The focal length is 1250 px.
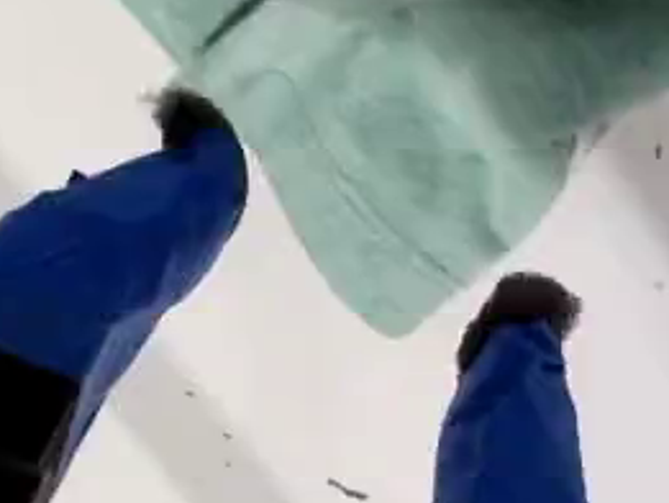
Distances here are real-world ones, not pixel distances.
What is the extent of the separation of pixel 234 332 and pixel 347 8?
0.296 feet

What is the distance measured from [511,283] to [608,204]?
1.07 inches

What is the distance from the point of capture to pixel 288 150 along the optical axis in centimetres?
24.6

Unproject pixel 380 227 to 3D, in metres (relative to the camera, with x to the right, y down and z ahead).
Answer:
(0.009, -0.005, 0.245)

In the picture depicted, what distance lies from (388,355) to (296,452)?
44 mm

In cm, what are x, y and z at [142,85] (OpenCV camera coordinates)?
(-3.8, -3.3, 26.4)

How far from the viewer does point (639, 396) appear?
24.5 centimetres

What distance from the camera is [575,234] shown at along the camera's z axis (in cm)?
23.4

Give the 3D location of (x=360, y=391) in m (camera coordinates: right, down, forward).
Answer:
(0.006, 0.031, 0.280)

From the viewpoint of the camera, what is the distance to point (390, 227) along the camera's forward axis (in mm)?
244

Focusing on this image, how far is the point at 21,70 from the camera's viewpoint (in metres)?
0.276

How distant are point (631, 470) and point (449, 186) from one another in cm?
7.3

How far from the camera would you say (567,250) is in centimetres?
23.6

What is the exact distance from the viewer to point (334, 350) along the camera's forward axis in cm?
27.8

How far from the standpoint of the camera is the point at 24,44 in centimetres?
27.3

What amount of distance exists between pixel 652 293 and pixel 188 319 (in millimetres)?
111

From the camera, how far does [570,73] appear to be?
211 millimetres
